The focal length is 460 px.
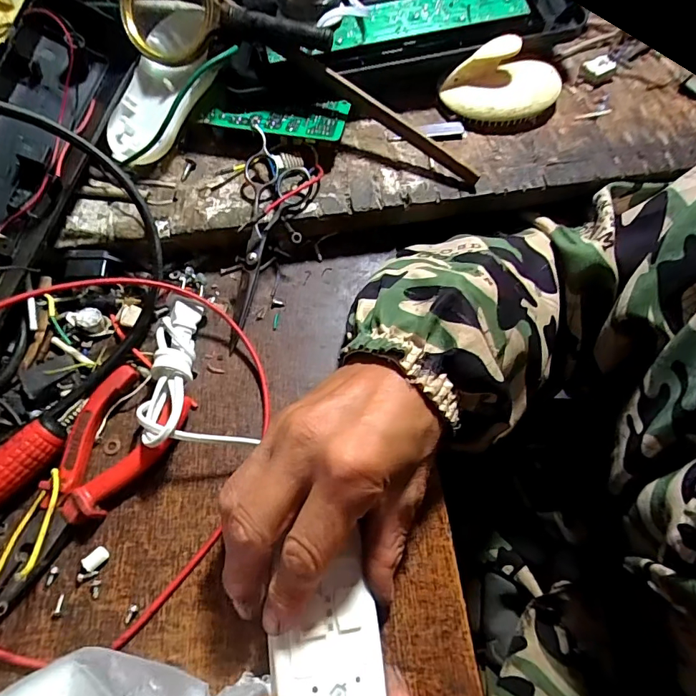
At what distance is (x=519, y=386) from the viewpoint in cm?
29.1

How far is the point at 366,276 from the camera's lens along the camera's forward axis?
1.114 feet

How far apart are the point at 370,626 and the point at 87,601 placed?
15.2 cm

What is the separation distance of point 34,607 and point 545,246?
38.3cm

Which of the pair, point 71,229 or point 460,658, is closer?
point 460,658

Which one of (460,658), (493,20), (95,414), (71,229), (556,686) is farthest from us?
(556,686)

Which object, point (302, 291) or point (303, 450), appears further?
point (302, 291)

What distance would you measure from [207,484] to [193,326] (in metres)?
0.10

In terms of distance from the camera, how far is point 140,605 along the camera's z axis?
0.24m

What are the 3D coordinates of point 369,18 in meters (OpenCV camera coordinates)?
(0.017, -0.255, 0.353)

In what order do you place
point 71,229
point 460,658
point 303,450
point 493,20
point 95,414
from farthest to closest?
point 493,20 → point 71,229 → point 95,414 → point 460,658 → point 303,450

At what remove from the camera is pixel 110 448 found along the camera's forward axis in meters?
0.28

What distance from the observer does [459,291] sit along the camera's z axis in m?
0.24

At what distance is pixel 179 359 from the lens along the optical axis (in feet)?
0.92

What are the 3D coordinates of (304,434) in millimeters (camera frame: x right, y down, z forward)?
(-19, 38, 203)

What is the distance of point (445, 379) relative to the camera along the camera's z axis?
0.23m

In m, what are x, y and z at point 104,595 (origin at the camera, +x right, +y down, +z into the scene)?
(-0.131, 0.133, 0.245)

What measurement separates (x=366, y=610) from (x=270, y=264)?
0.767ft

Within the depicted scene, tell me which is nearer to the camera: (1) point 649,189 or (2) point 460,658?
(2) point 460,658

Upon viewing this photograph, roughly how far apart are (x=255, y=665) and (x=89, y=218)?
0.30 m

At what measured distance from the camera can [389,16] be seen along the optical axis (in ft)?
1.18

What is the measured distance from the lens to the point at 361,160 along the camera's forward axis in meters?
0.34

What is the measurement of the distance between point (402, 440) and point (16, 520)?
8.93 inches
